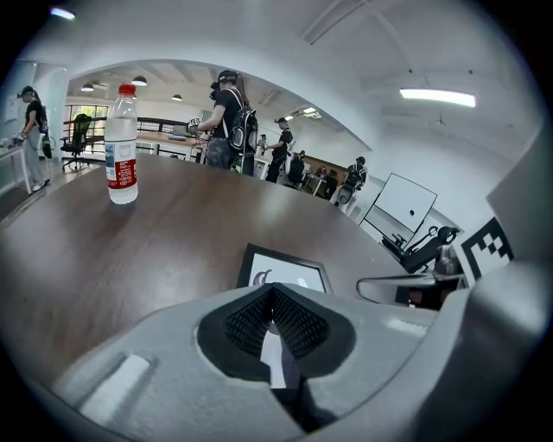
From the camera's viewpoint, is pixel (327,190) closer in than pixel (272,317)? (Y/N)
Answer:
N
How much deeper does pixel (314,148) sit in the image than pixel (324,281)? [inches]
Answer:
around 188.6 inches
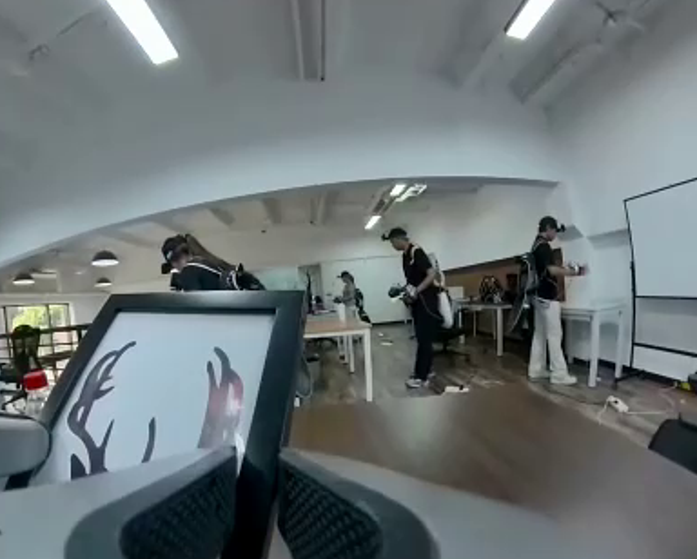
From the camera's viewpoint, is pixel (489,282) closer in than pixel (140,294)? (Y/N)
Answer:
N
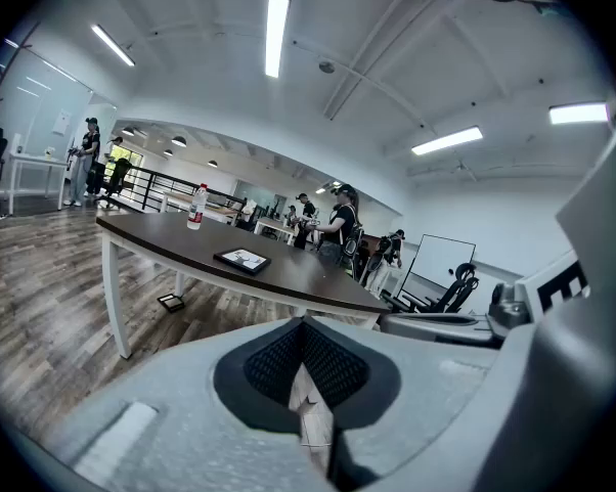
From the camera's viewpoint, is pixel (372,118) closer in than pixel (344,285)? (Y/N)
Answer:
N
